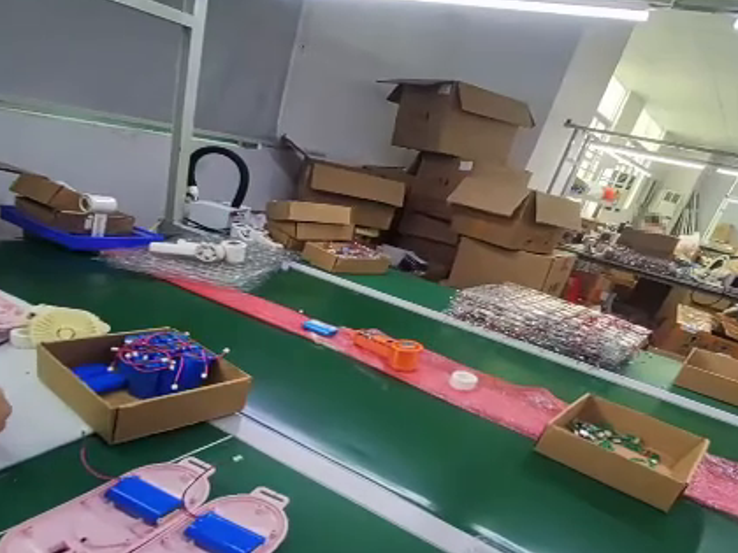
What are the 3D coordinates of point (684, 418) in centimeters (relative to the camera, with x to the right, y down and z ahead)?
(74.3, 44.1, 116.7)

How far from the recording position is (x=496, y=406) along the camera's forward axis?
0.896 m

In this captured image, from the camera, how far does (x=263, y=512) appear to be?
56.1 cm

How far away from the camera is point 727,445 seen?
3.684ft

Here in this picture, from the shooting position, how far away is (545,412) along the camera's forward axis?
0.890m

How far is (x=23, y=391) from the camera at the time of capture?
79.0 centimetres

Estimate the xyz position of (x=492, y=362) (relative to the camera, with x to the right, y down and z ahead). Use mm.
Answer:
(352, 317, 1481)

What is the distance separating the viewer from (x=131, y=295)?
1.647 m

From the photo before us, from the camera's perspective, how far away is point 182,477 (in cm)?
60.7

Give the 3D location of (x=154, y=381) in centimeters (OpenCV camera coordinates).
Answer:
(-27.7, 18.9, 77.8)

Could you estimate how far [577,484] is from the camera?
752 mm

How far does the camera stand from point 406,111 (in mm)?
3171

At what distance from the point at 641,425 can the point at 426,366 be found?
397 mm
